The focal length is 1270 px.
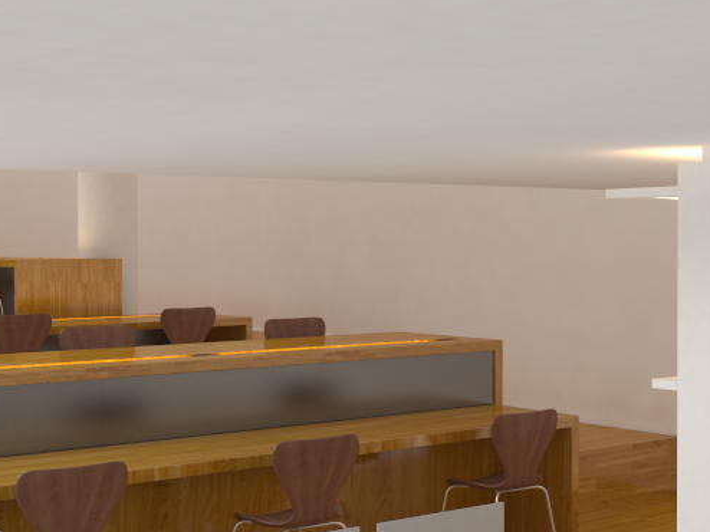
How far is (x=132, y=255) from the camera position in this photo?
357 inches

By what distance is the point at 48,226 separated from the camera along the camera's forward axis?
12.1 metres

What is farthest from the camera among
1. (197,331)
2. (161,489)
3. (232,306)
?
(232,306)

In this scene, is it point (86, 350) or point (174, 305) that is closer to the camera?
point (86, 350)

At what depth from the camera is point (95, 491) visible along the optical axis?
401cm

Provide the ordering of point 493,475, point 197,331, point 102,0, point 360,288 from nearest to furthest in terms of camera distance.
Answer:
1. point 102,0
2. point 493,475
3. point 197,331
4. point 360,288

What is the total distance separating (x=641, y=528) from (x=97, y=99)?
17.6 ft

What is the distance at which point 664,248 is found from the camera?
728cm

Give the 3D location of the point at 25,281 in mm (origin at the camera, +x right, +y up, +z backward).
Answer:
(-2114, -97, -8063)

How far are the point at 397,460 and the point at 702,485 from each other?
3732mm

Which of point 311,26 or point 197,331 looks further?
point 197,331

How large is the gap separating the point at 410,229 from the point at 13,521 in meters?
4.75

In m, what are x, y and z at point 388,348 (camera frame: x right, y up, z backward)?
(0.15, -0.38, -5.83)

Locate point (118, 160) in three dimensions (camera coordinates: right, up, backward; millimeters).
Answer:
(-453, 202, -2421)

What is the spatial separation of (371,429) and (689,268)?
3.35 metres

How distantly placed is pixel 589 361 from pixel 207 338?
2.55 metres

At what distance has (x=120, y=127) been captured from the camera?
5.71 feet

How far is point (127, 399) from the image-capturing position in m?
4.99

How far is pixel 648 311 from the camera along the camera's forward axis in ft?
24.2

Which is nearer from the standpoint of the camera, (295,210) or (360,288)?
(360,288)

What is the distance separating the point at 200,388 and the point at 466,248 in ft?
11.9

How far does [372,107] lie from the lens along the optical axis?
1.51 m

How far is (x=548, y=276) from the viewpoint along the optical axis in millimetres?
7950
